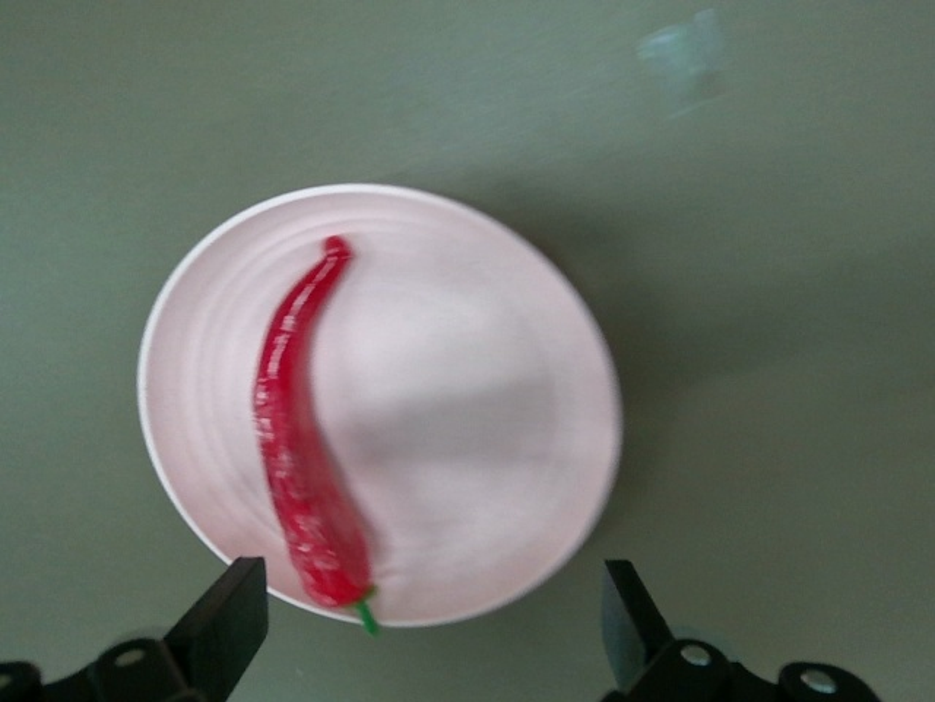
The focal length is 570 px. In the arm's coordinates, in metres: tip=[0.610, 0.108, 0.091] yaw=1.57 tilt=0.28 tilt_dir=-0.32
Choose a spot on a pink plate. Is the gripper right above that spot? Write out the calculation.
Pink plate: pixel (481, 424)
Going straight down, the gripper lands at: (466, 427)
Gap right in the picture ≈ 0.007 m
Gap up in the picture ≈ 0.001 m
Picture right, in the arm's axes = (cos(yaw), sin(yaw)) = (cos(1.57), sin(1.57)) = (0.001, 1.000)
Picture up, in the arm's axes = (-sin(yaw), cos(yaw)) = (-1.000, 0.001)
Move = gap right × picture right + gap up × picture up = 0.007 × (0.001, 1.000) + 0.001 × (-1.000, 0.001) = (-0.001, 0.007) m
New position = tip + move = (0.610, 0.108) + (-0.001, 0.007) = (0.609, 0.115) m
Length of the move = √((-0.001)² + 0.007²) = 0.007 m
Lined up (within 0.02 m)? 0.007 < 0.02, so yes
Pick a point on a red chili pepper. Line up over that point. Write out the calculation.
Red chili pepper: pixel (300, 438)
Going straight down, the gripper lands at: (466, 427)
Gap right in the picture ≈ -0.069 m
Gap up in the picture ≈ 0.002 m
Picture right, in the arm's axes = (cos(yaw), sin(yaw)) = (cos(1.57), sin(1.57)) = (0.001, 1.000)
Picture up, in the arm's axes = (-sin(yaw), cos(yaw)) = (-1.000, 0.001)
Move = gap right × picture right + gap up × picture up = -0.069 × (0.001, 1.000) + 0.002 × (-1.000, 0.001) = (-0.002, -0.069) m
New position = tip + move = (0.610, 0.108) + (-0.002, -0.069) = (0.608, 0.039) m
Length of the move = √((-0.002)² + (-0.069)²) = 0.069 m
Lined up already (within 0.02 m)? 0.069 ≥ 0.02, so no
